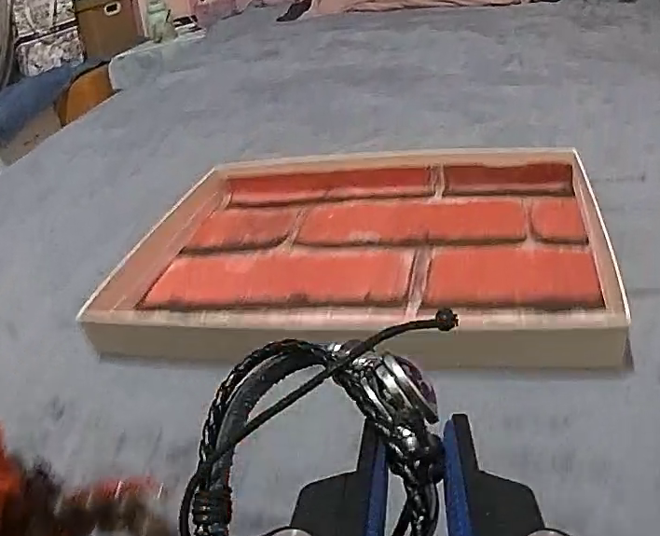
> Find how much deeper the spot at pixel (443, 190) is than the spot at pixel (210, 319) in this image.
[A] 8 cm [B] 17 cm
B
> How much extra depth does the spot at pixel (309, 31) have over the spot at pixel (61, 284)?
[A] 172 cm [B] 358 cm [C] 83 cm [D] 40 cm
C
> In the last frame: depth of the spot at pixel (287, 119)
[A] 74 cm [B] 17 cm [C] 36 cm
A
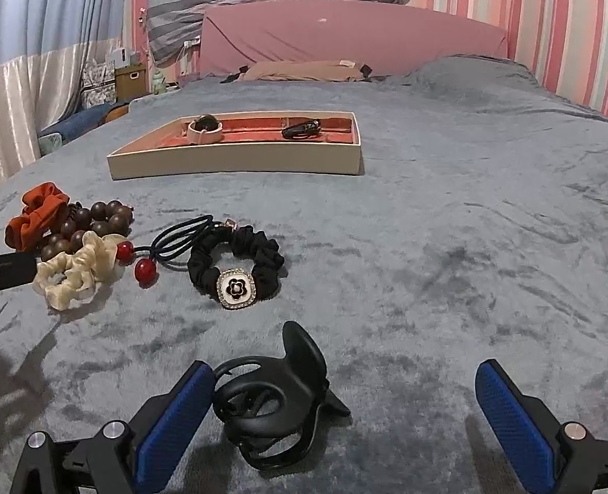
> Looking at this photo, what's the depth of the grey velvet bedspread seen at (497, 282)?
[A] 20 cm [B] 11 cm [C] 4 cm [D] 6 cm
A
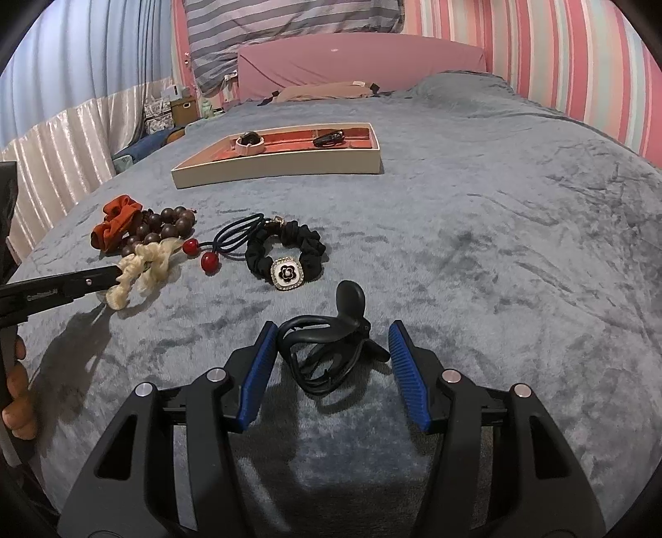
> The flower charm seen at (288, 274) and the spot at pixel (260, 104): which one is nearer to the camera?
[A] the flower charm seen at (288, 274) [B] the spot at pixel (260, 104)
A
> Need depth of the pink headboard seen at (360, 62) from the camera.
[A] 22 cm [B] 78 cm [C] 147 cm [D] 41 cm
C
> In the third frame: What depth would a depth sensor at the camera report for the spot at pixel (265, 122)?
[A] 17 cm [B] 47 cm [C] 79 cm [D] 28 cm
C
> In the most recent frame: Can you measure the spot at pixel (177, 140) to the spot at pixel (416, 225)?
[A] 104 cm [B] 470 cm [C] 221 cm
A
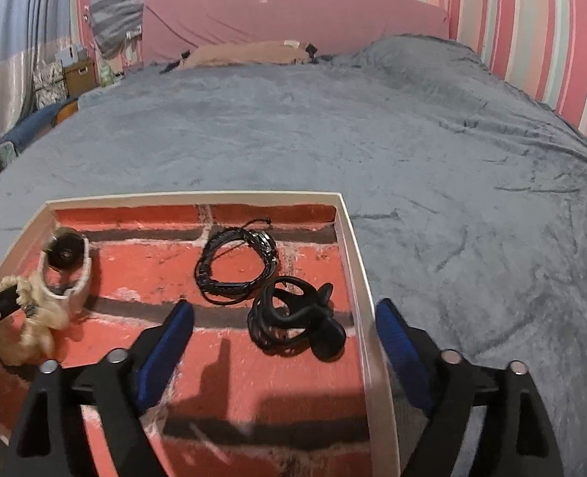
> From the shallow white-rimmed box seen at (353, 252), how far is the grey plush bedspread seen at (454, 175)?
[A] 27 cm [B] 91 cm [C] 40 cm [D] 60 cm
A
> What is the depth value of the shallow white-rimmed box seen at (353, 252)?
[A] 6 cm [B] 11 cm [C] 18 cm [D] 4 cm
C
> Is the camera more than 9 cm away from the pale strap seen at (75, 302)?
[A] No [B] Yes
B
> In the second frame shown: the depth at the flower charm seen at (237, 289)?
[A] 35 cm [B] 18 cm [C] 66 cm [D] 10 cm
B
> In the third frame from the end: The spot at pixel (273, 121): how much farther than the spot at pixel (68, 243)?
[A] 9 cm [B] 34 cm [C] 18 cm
B
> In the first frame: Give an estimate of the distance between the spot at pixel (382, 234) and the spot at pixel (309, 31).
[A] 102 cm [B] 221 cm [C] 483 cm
A
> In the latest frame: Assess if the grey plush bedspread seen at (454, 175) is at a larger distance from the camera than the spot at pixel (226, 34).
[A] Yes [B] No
B
